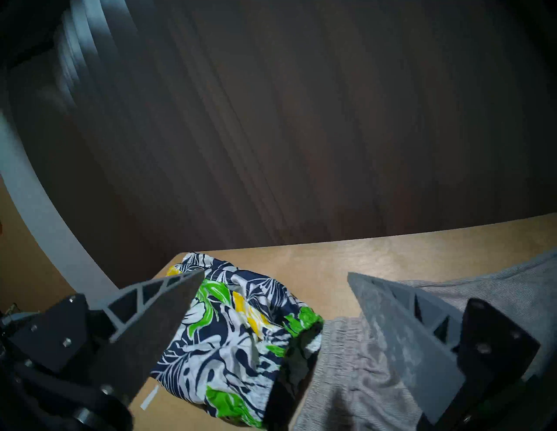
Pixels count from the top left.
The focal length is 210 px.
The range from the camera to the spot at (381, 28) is 53.8 centimeters.
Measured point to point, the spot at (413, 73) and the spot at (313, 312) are 75.5 centimeters apart.
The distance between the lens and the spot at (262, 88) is 82.1 centimeters.
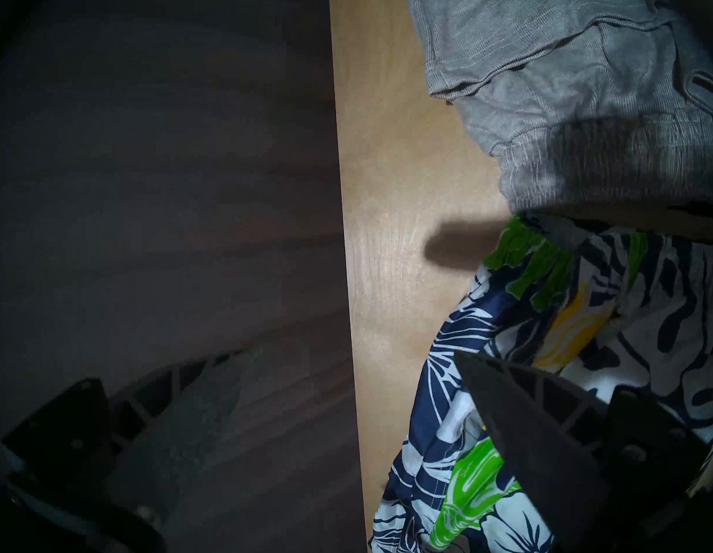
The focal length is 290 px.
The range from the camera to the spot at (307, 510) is 98.5 centimeters.
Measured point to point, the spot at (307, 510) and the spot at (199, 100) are 139.5 centimeters apart.
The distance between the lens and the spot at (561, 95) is 13.9 centimeters.
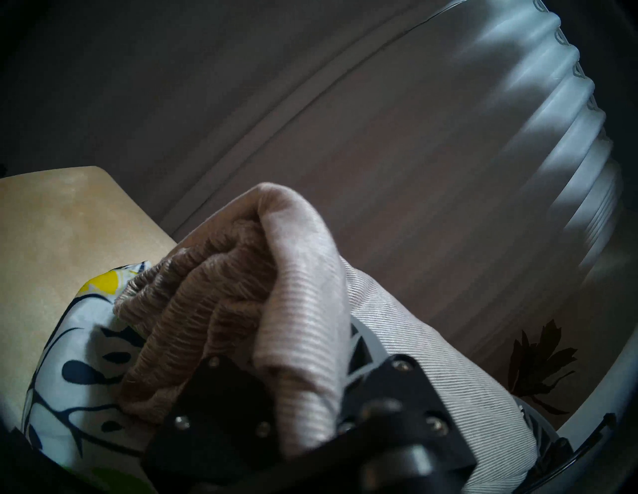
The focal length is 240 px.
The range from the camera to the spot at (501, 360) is 128.5 centimeters.
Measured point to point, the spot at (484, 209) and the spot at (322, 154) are 74.5 centimeters apart.
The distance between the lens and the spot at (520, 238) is 105.1 centimeters.
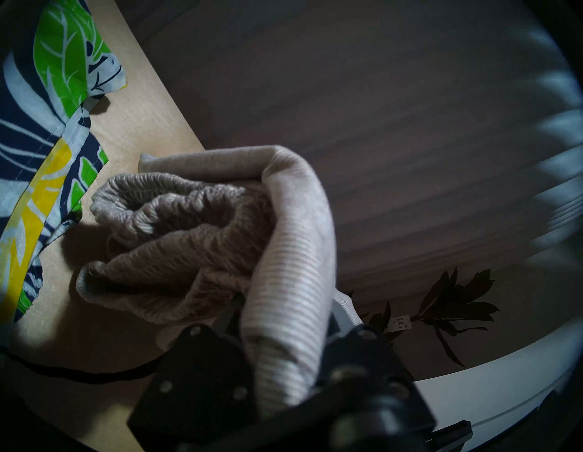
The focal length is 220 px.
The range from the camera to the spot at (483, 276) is 95.1 centimeters.
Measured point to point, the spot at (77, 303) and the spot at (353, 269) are 127.2 centimeters apart.
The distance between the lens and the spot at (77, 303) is 14.1 centimeters.
